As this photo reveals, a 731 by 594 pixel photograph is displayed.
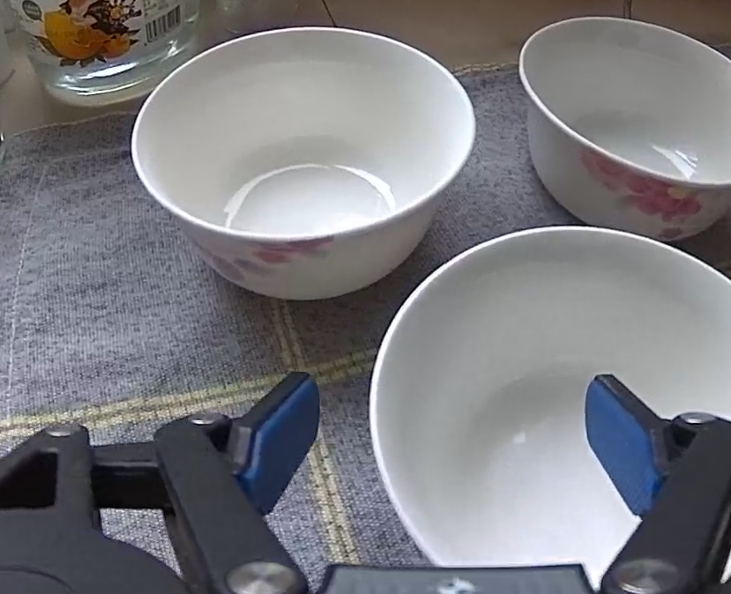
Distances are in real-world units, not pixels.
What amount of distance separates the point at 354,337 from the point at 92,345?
0.293 feet

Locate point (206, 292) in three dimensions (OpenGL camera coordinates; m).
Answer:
(-0.055, 0.001, -0.224)

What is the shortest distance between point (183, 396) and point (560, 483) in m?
0.115

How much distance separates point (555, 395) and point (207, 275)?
4.92 inches

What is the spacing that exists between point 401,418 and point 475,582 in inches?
3.72

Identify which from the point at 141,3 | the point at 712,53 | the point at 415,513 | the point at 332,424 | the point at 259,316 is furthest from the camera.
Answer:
the point at 141,3

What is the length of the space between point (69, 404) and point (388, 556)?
109 millimetres

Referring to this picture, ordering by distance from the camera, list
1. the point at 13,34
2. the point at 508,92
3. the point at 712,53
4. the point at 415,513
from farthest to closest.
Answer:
the point at 13,34 > the point at 508,92 > the point at 712,53 > the point at 415,513

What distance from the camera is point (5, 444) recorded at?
185mm

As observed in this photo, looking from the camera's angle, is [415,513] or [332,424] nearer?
[415,513]

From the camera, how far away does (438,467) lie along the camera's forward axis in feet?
0.524

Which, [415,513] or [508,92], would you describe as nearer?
[415,513]

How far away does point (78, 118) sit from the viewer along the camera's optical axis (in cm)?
28.7

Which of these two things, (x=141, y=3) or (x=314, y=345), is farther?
(x=141, y=3)

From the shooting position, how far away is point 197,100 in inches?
8.76

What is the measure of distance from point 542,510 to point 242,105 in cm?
17.3

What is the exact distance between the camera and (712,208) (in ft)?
0.669

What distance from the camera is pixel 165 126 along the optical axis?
0.210 m

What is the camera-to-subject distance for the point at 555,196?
25.1cm

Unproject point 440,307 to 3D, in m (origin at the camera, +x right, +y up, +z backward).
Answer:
(0.018, -0.003, -0.161)

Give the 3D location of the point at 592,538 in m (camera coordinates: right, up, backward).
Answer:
(0.060, -0.067, -0.164)

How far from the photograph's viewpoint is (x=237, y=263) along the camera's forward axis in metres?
0.188

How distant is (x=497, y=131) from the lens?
27.8 centimetres
